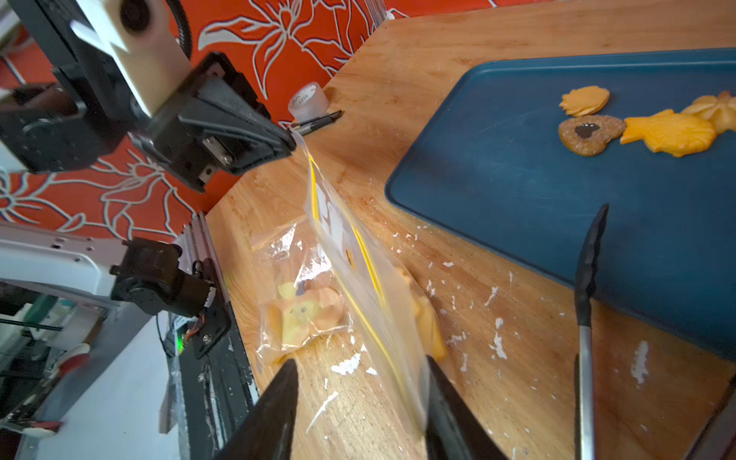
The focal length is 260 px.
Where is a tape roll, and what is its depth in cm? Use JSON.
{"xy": [308, 106], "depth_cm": 59.9}
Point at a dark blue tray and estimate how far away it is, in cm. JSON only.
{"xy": [489, 176], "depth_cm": 31.4}
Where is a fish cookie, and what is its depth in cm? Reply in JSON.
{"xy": [586, 133], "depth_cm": 26.9}
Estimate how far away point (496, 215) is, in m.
0.287
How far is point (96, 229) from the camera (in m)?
0.579
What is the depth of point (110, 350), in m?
0.570
